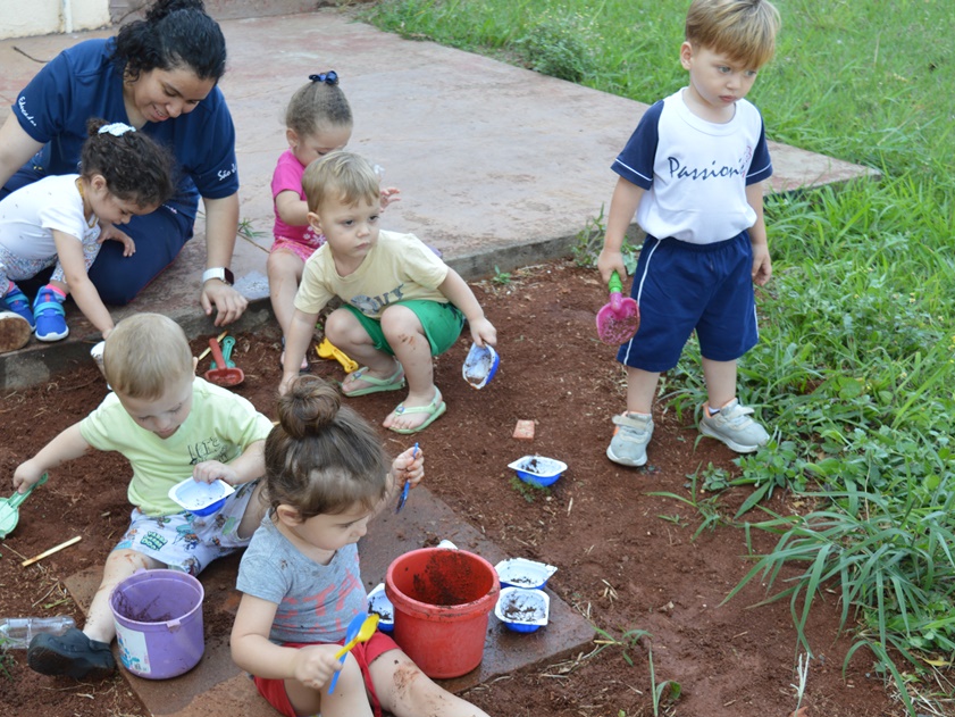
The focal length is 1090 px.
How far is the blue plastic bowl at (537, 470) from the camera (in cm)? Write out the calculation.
Edges: (507, 465), (560, 475)
Actual size across the view ≈ 15.9 cm
Apparent size = √((560 − 507)² + (475 − 465)²) = 54 px
Depth = focal length × actual size ÷ apparent size = 1090 × 15.9 ÷ 54 = 320.9 cm
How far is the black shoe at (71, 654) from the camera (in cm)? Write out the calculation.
Edges: (28, 647), (115, 662)
Actual size across the view ≈ 19.2 cm
Apparent size = √((115 − 28)² + (662 − 647)²) = 88 px
Depth = focal length × actual size ÷ apparent size = 1090 × 19.2 ÷ 88 = 237.8 cm
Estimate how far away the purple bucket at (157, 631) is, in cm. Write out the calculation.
Edges: (159, 568), (158, 680)
Actual size across the view ≈ 24.8 cm
Apparent size = √((159 − 158)² + (680 − 568)²) = 112 px
Depth = focal length × actual size ÷ apparent size = 1090 × 24.8 ÷ 112 = 241.4 cm
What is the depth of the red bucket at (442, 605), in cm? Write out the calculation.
Edges: (440, 546), (440, 679)
Actual size across the view ≈ 29.4 cm
Apparent size = 679 − 546 = 133 px
Depth = focal length × actual size ÷ apparent size = 1090 × 29.4 ÷ 133 = 240.9 cm
